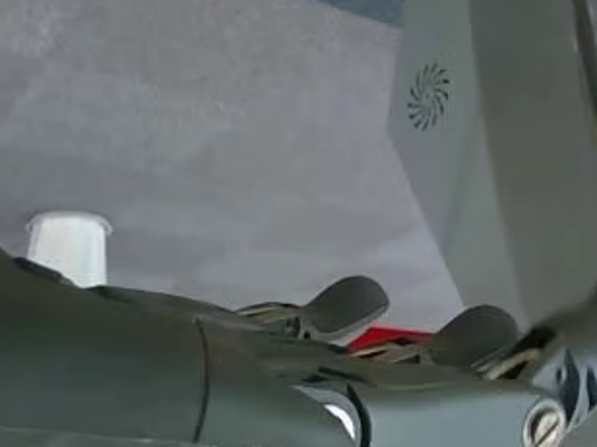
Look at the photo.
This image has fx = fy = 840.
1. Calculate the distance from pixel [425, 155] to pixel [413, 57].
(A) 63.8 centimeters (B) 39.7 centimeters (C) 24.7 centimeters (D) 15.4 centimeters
(D) 15.4 centimeters
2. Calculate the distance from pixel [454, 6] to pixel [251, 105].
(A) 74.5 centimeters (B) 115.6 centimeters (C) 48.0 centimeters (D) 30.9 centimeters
(B) 115.6 centimeters
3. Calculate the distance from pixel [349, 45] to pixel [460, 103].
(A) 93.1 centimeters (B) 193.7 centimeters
(A) 93.1 centimeters
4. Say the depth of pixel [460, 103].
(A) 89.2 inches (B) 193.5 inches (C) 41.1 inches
(C) 41.1 inches
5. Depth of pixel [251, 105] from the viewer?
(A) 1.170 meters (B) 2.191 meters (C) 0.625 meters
(B) 2.191 meters
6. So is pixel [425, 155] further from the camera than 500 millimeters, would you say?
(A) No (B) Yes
(B) Yes
